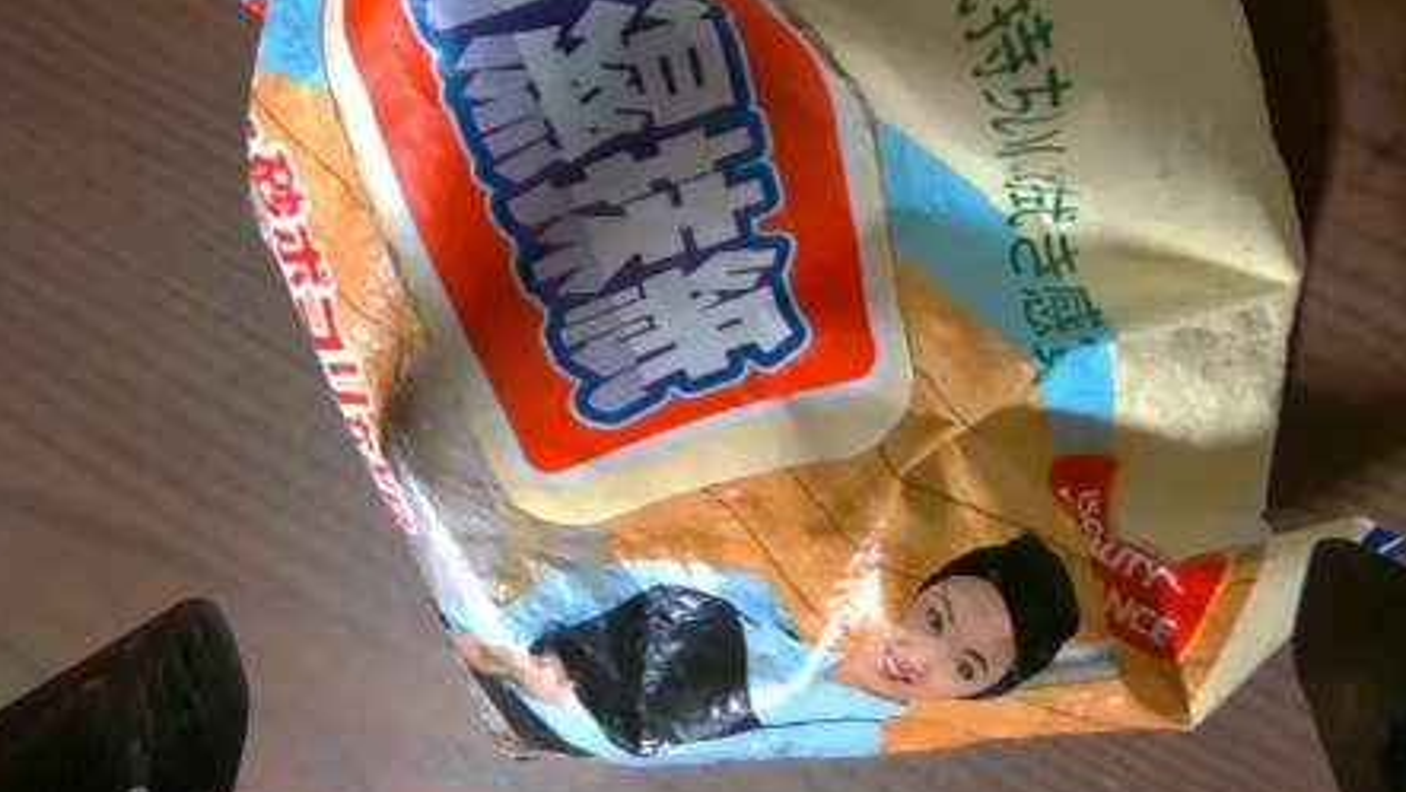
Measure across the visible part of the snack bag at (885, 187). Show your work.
True size ≈ 10.1 cm
Edge pixels: (317, 343), (1259, 86)
Size in the image = √((1259 - 317)² + (343 - 86)²) = 976 px
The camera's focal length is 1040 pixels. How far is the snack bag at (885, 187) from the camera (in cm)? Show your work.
Depth = focal length × true size / size in the image = 1040 × 10.1 / 976 = 10.8 cm
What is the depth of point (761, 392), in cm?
10.8
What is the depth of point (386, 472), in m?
0.114
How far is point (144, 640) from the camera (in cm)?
7.8
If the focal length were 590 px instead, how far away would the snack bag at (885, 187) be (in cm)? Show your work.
Depth = focal length × true size / size in the image = 590 × 10.1 / 976 = 6.1 cm
